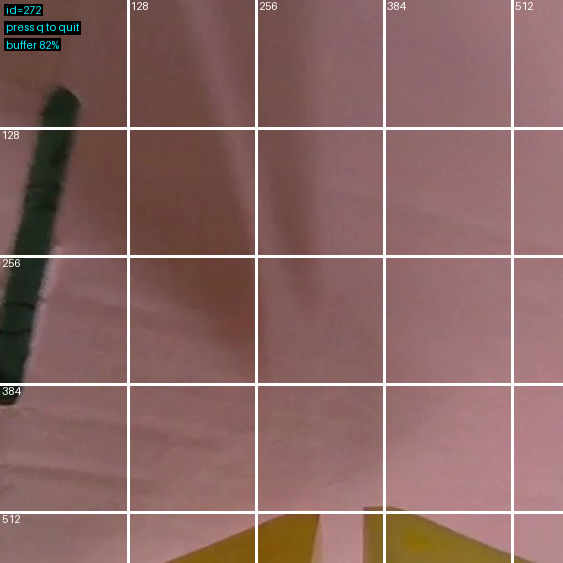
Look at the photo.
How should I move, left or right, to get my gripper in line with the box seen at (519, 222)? right
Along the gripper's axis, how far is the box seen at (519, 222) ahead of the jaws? 45 mm
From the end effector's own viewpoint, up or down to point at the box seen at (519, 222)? up
